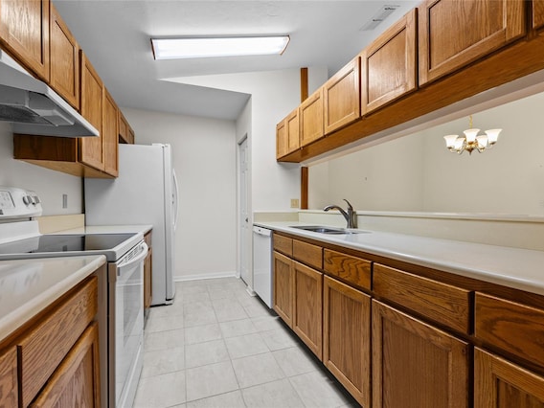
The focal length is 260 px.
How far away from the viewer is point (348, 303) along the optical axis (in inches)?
54.4

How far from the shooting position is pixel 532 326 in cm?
66

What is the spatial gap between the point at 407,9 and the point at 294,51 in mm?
1045

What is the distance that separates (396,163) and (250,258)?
299cm

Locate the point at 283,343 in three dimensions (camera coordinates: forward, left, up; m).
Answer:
(2.04, -0.08, -1.08)

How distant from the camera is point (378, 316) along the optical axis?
1159mm

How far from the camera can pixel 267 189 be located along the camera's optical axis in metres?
3.12

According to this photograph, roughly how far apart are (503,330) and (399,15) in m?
2.69

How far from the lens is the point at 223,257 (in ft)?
12.8

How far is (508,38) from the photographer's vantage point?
38.9 inches

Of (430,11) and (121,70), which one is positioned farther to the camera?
(121,70)

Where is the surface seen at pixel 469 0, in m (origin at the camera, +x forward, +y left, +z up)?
(1.12, -0.83, 0.85)

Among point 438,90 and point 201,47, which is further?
point 201,47

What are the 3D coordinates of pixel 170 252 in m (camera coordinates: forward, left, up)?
(2.79, 1.09, -0.52)

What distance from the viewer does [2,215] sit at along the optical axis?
1.31 metres

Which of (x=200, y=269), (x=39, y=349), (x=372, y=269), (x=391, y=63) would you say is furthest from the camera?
(x=200, y=269)

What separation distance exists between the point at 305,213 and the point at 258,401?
1.90 metres

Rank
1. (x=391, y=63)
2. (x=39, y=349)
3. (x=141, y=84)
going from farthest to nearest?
(x=141, y=84)
(x=391, y=63)
(x=39, y=349)

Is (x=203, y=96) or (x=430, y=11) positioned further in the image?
(x=203, y=96)

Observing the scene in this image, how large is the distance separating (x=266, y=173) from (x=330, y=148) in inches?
33.0

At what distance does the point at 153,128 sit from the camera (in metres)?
3.60

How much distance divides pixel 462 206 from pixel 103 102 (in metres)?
4.92

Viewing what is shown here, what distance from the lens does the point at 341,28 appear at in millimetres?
2484
